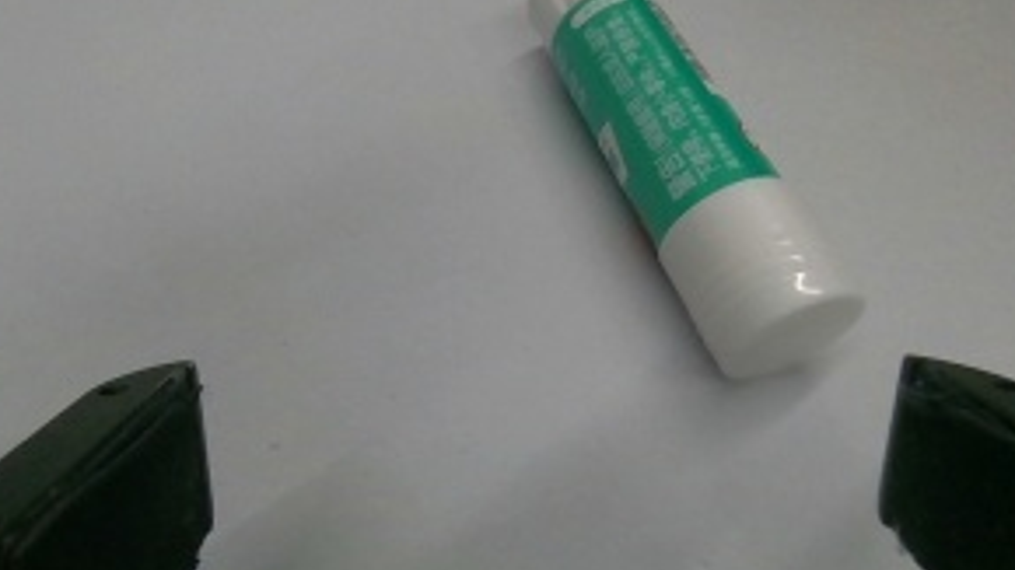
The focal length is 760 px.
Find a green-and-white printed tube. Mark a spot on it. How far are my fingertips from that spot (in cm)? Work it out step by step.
Where the fingertips would meet: at (531, 397), depth: about 11.4 cm
Green-and-white printed tube: at (771, 302), depth: about 12.2 cm
Ahead = object depth - fingertip depth = 12.2 - 11.4 = 0.8 cm
Right of the fingertips: about 3.9 cm
Down from the fingertips: about -1.5 cm
Straight-line distance = sqrt(ahead^2 + right^2 + down^2) = sqrt(0.8^2 + 3.9^2 + (-1.5)^2) = 4.3 cm
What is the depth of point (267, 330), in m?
0.139
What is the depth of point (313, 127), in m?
0.164
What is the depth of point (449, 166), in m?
0.161
